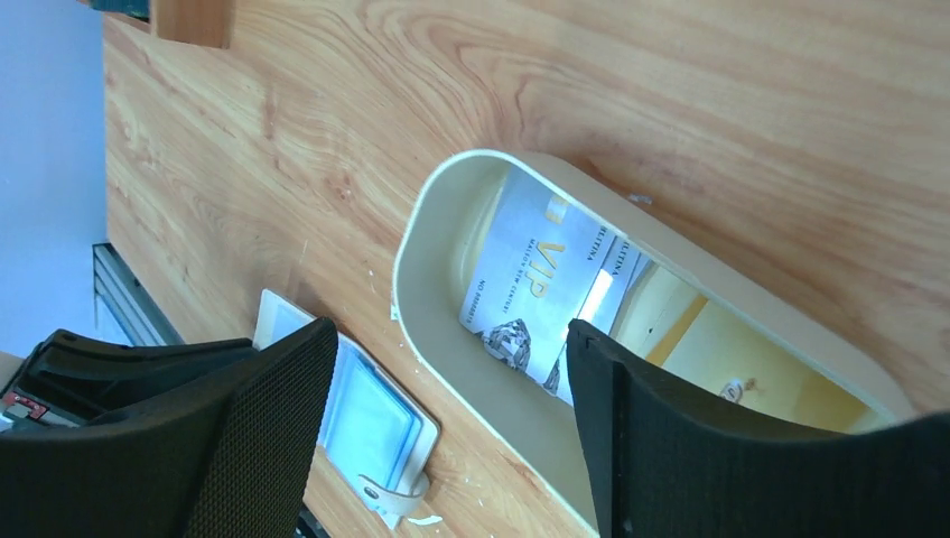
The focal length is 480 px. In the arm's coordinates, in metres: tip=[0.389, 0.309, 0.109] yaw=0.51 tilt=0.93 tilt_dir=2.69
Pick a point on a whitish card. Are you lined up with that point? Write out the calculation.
Whitish card: pixel (539, 279)
Spot straight below the gripper: (556, 294)
Error right in the image ~ -0.009 m
Error up in the image ~ 0.005 m
Image right, in the arm's axes = (cos(yaw), sin(yaw)) = (cos(0.51), sin(0.51)) = (0.873, 0.488)
Image up, in the arm's axes = (-sin(yaw), cos(yaw)) = (-0.488, 0.873)
Move = error right * image right + error up * image up = -0.009 * (0.873, 0.488) + 0.005 * (-0.488, 0.873) = (-0.010, 0.000) m
Goal = tip + move = (0.389, 0.309) + (-0.010, 0.000) = (0.379, 0.309) m
Length of the move = sqrt((-0.010)**2 + 0.000**2) = 0.010 m
Lined up (within 0.02 m)? 0.010 < 0.02, so yes
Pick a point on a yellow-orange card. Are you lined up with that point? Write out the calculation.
Yellow-orange card: pixel (773, 376)
Spot straight below the gripper: (556, 294)
Error right in the image ~ 0.080 m
Error up in the image ~ -0.017 m
Image right, in the arm's axes = (cos(yaw), sin(yaw)) = (cos(0.51), sin(0.51)) = (0.873, 0.488)
Image up, in the arm's axes = (-sin(yaw), cos(yaw)) = (-0.488, 0.873)
Move = error right * image right + error up * image up = 0.080 * (0.873, 0.488) + (-0.017) * (-0.488, 0.873) = (0.078, 0.024) m
Goal = tip + move = (0.389, 0.309) + (0.078, 0.024) = (0.467, 0.333) m
Length of the move = sqrt(0.078**2 + 0.024**2) = 0.082 m
Lined up (within 0.02 m)? 0.082 >= 0.02, so no
